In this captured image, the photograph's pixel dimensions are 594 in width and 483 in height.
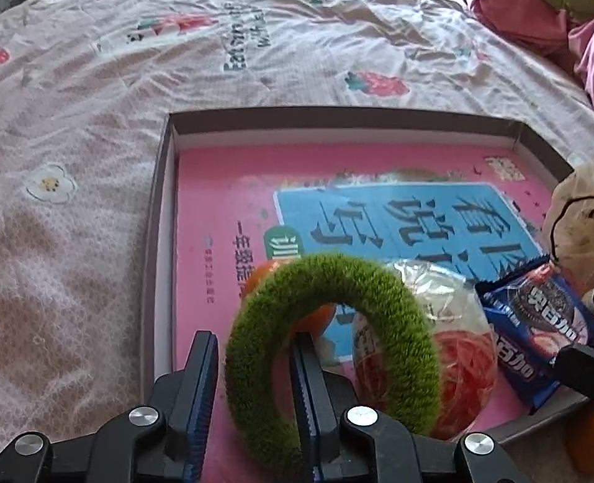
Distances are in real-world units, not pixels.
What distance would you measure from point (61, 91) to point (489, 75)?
1.703ft

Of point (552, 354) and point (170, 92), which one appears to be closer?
point (552, 354)

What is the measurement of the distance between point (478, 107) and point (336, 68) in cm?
16.5

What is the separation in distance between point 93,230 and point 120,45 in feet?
0.96

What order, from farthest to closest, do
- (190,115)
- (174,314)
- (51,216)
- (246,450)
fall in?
(190,115) > (51,216) > (174,314) > (246,450)

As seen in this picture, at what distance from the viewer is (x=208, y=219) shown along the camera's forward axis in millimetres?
208

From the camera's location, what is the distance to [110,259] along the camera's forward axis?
17.9cm

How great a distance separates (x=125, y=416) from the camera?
0.237ft

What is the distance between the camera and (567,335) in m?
0.14

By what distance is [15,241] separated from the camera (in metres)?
0.17

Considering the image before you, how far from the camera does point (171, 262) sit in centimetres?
18.1

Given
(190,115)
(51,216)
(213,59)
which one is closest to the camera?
(51,216)

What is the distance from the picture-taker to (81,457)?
0.204 ft

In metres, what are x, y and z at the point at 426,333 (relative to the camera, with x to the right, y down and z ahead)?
(0.037, 0.026, 0.101)

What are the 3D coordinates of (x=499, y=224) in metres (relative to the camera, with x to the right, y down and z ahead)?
(0.138, -0.012, 0.234)

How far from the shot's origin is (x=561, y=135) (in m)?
0.37

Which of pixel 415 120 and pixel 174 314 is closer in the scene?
pixel 174 314

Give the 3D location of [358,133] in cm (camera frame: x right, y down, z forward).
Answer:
(4.6, -7.9, 27.3)

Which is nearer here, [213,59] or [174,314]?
[174,314]

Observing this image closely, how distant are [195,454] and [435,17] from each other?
0.80 metres

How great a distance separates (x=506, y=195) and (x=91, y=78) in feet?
1.22

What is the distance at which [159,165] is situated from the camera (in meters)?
0.19

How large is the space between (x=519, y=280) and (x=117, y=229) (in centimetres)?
21.1
